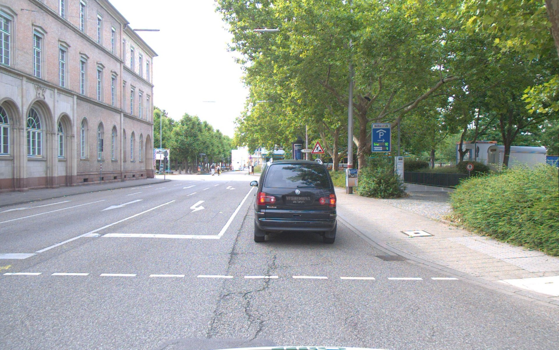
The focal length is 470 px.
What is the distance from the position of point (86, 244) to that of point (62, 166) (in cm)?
2324

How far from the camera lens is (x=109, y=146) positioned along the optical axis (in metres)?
38.4

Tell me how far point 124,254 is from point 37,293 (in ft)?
8.48

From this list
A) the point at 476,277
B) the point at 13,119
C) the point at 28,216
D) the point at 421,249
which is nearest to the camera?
the point at 476,277

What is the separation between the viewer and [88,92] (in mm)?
33797

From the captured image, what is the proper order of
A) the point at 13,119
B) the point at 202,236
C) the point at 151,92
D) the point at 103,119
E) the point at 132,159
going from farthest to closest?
the point at 151,92
the point at 132,159
the point at 103,119
the point at 13,119
the point at 202,236

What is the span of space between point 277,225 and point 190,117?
72.1 meters

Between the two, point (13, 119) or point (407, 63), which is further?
point (13, 119)

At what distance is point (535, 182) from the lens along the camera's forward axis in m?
9.14

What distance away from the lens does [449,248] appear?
372 inches

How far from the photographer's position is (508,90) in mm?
27286

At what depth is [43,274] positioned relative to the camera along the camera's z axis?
6.99 metres

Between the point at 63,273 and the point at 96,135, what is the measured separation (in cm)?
3053

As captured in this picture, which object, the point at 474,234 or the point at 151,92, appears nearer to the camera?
the point at 474,234

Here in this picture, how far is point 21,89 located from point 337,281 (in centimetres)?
2361

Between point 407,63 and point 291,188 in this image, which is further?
point 407,63

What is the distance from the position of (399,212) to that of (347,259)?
797 cm

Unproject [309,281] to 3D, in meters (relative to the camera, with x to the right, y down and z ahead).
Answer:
(0.36, 1.47, 6.67)

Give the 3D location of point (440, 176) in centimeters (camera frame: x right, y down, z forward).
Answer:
(1049, 31, 3144)

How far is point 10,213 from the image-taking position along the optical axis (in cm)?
1601

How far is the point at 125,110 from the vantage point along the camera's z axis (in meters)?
43.9

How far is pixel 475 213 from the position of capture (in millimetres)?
10799

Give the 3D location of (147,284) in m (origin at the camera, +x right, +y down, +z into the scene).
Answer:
(-1.85, 1.46, 6.39)
